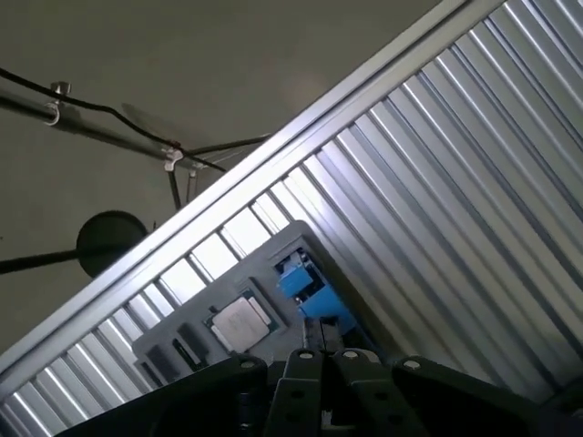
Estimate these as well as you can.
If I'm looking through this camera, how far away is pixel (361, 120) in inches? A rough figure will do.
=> 13 inches
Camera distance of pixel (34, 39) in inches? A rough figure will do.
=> 45 inches
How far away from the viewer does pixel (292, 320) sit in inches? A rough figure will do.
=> 13 inches
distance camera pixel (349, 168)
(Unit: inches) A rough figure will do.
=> 13 inches
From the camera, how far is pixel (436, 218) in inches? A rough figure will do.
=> 13 inches
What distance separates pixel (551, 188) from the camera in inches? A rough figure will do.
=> 13 inches
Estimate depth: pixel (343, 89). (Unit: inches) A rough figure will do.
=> 13 inches
